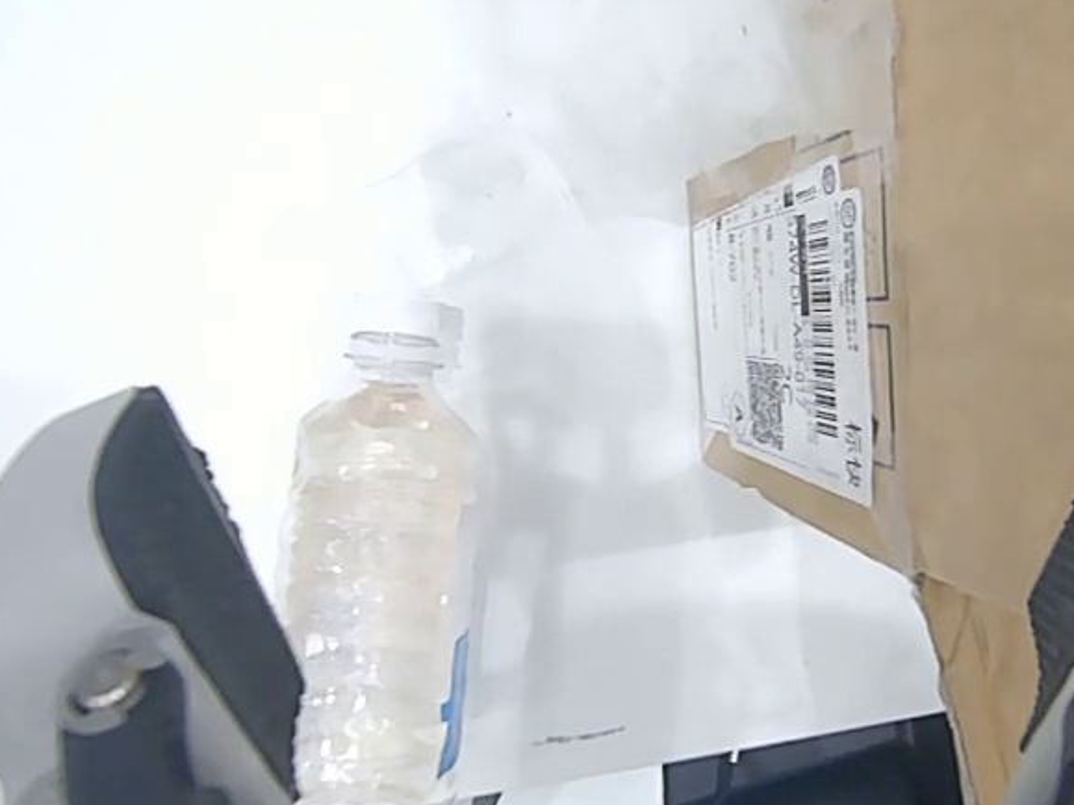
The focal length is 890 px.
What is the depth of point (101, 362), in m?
0.295
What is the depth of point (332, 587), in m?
0.292
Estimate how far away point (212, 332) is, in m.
0.303
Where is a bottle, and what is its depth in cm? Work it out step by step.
Pixel: (375, 611)
Edge pixels: (288, 577), (469, 587)
Size in the image = sqrt((469 - 288)^2 + (587 - 577)^2) = 181 px
Real size ≈ 6.1 cm
Depth = focal length * real size / size in the image = 890 * 6.1 / 181 = 30.0 cm
